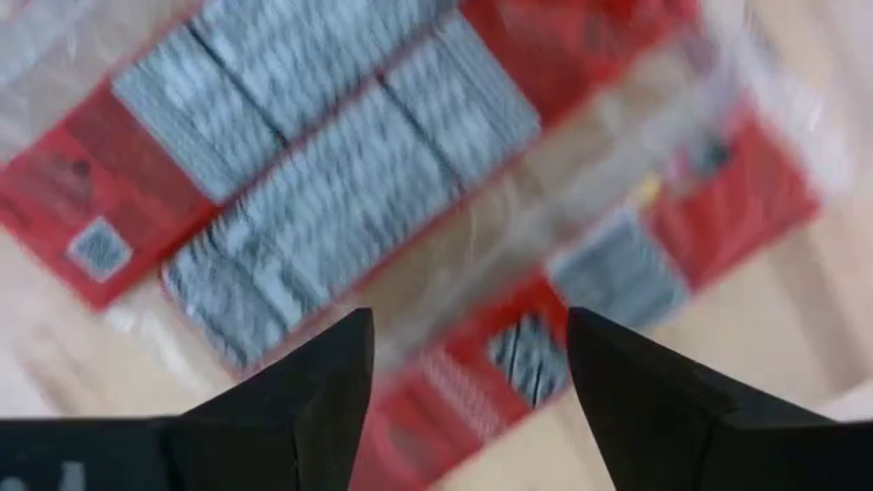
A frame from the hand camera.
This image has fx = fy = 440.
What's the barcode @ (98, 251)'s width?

roughly 0.014 m

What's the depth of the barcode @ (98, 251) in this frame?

roughly 0.126 m

